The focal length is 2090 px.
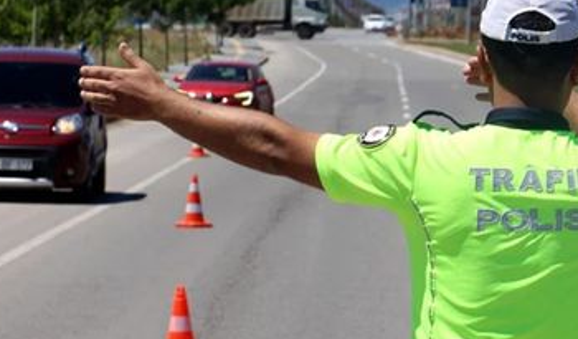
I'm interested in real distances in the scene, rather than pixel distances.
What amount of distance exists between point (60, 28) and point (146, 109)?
5319 centimetres

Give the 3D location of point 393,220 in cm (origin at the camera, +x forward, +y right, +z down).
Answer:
(2149, 108, 53)

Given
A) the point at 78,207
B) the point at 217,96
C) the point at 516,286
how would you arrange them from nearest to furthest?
1. the point at 516,286
2. the point at 78,207
3. the point at 217,96

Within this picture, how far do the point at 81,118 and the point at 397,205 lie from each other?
20.2m

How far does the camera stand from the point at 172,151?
34.6 meters

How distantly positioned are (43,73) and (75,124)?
1.22 meters

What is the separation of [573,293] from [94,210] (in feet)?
61.6

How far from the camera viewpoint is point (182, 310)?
10785 millimetres

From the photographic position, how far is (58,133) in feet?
77.4

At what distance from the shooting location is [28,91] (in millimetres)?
24617

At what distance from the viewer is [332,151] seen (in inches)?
159

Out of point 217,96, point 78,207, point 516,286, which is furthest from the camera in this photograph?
point 217,96

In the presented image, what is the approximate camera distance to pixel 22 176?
2351 cm

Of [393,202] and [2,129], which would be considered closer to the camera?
[393,202]

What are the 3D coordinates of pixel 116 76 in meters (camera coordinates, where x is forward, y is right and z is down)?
(4.06, -0.33, -0.18)

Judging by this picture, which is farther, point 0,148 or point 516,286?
point 0,148

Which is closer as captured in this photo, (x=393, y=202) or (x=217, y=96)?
(x=393, y=202)

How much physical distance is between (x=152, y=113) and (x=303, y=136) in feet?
0.98

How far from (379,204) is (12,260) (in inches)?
525

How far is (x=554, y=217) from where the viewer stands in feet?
12.7

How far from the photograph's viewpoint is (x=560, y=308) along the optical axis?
12.8 feet

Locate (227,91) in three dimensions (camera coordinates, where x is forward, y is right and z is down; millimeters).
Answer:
(42161, -1249, -1566)

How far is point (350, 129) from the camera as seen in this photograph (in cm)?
4534
